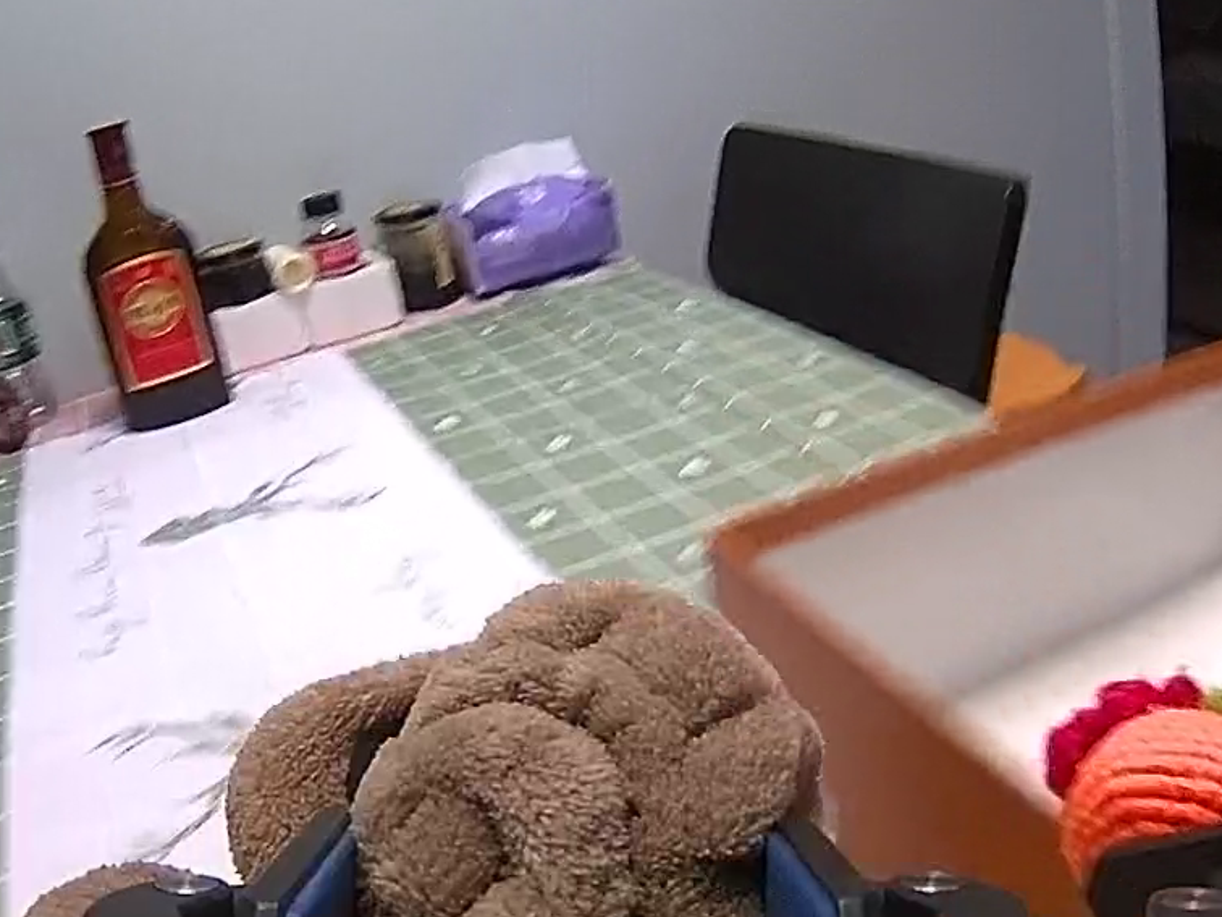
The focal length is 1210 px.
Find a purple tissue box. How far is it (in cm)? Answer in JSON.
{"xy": [542, 227], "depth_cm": 112.0}
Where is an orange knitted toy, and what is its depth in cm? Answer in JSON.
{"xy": [1179, 767], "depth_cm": 17.6}
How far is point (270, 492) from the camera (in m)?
0.80
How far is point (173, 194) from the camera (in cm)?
105.4
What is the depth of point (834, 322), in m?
0.94
